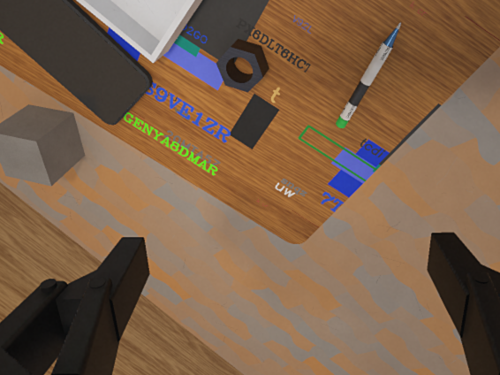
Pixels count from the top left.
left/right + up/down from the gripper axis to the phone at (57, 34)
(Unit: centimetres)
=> 18.6 to the left; 5.1 up
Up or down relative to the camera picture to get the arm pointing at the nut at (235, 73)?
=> up
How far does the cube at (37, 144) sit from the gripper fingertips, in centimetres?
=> 30.2
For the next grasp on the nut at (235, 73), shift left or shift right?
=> left
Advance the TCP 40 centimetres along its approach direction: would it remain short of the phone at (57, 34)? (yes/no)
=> no
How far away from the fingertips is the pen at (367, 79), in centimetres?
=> 17.9
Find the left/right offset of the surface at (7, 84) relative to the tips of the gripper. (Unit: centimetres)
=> 26.4 to the left
